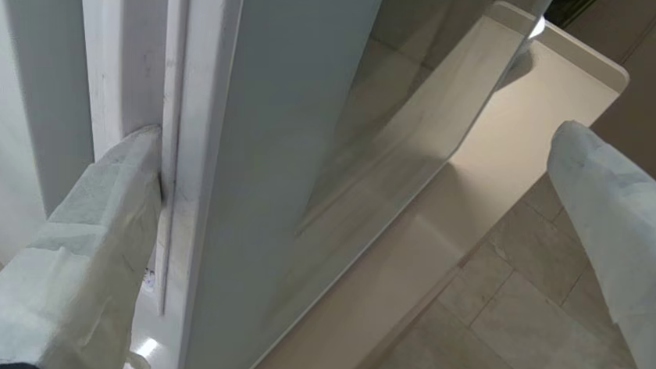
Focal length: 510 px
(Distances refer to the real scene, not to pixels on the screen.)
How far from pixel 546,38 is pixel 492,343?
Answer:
Straight line: 102.9 cm.
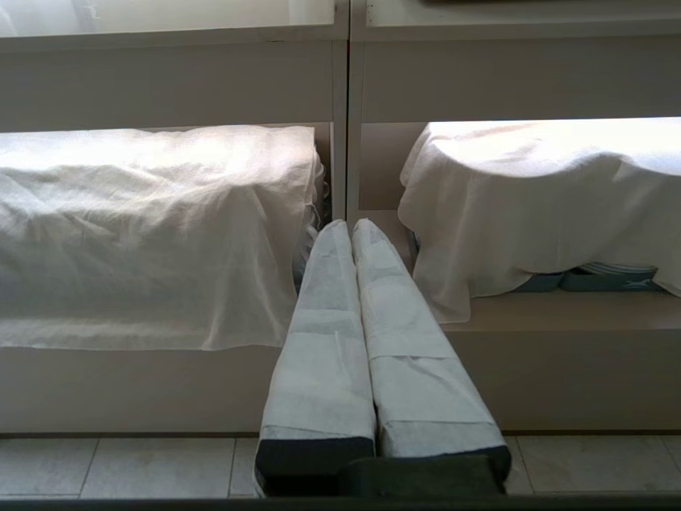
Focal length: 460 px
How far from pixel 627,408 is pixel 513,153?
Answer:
Straight line: 66.5 cm.
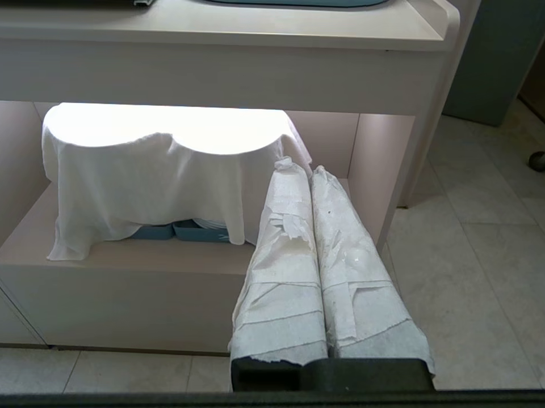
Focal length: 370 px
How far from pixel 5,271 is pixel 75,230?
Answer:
Straight line: 19.1 cm.
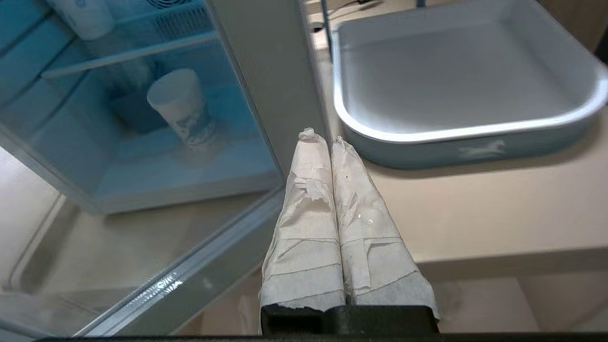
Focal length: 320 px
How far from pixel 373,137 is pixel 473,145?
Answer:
Straight line: 12.8 cm.
